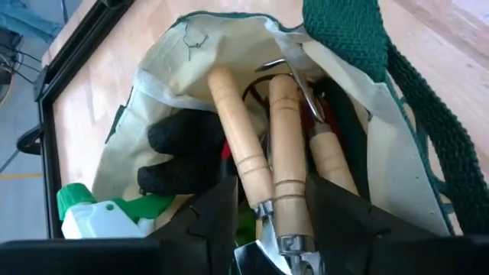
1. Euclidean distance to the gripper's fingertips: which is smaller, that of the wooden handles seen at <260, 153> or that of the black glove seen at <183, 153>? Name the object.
The wooden handles
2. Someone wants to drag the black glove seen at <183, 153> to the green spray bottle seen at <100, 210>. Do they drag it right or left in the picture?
Left
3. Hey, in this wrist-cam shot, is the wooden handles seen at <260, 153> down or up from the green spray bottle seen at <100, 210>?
Up
